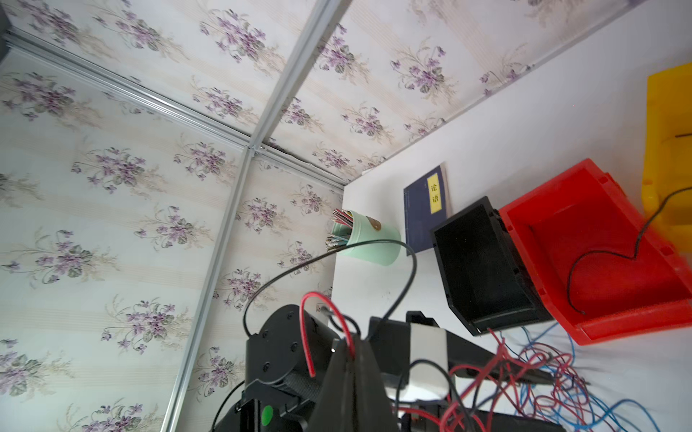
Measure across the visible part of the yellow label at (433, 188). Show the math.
Physical size ≈ 8.9 cm
Edges: (432, 175), (436, 211)
Apparent size = √((436 − 432)² + (211 − 175)²) = 36 px
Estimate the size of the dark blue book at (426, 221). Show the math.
Physical size ≈ 18.0 cm
Edges: (425, 174), (428, 248)
Apparent size = √((428 − 425)² + (248 − 174)²) = 74 px
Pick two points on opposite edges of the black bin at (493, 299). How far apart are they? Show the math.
Physical size ≈ 12.2 cm
Edges: (446, 294), (520, 256)
Apparent size = √((520 − 446)² + (294 − 256)²) = 83 px
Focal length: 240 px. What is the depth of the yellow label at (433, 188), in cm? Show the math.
Depth = focal length × physical size / apparent size = 240 × 8.9 / 36 = 59.3 cm
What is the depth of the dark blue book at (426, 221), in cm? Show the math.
Depth = focal length × physical size / apparent size = 240 × 18.0 / 74 = 58.4 cm
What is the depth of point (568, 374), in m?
0.320
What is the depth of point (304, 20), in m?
0.497
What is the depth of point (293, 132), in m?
0.805
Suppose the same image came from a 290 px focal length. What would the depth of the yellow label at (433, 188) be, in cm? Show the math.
Depth = focal length × physical size / apparent size = 290 × 8.9 / 36 = 71.7 cm
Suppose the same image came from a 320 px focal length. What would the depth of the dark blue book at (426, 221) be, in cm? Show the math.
Depth = focal length × physical size / apparent size = 320 × 18.0 / 74 = 77.8 cm
